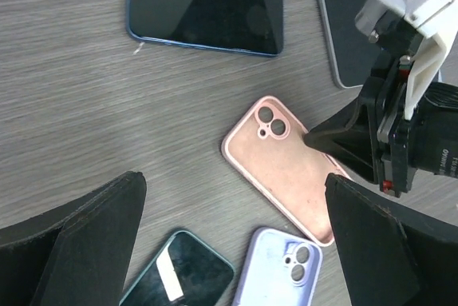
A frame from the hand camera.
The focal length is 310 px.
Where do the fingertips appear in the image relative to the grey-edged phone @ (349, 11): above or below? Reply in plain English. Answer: In the image, the fingertips are below the grey-edged phone @ (349, 11).
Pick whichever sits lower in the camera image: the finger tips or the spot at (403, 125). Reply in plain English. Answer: The finger tips are lower in the camera image.
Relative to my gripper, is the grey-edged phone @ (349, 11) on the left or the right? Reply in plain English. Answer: For alignment with the grey-edged phone @ (349, 11), the direction of travel is right.
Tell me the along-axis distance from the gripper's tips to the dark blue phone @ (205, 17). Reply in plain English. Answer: For the fingertips to be even with the dark blue phone @ (205, 17), the arm must advance 7.2 in.
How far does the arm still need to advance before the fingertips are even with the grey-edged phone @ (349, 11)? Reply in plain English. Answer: Counting only the direction the gripper points, the grey-edged phone @ (349, 11) is ahead of the jaw tips by 9.6 in.
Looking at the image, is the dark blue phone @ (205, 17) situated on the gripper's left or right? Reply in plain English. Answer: To reach the dark blue phone @ (205, 17), the hand has to go left.
